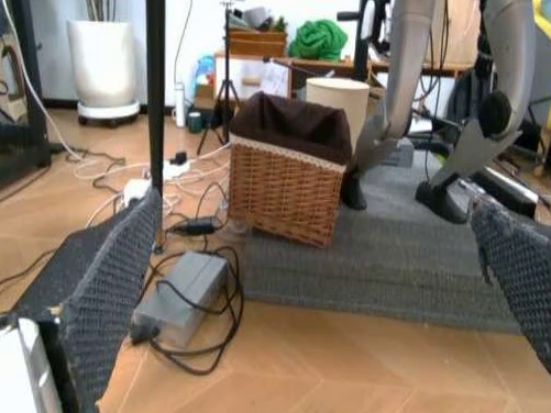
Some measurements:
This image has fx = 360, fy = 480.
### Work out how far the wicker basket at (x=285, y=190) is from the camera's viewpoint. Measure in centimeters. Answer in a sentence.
The wicker basket at (x=285, y=190) appears at a camera distance of 94.0 centimeters.

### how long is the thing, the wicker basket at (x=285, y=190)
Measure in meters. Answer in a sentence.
The overall length of the wicker basket at (x=285, y=190) works out to 0.289 meters.

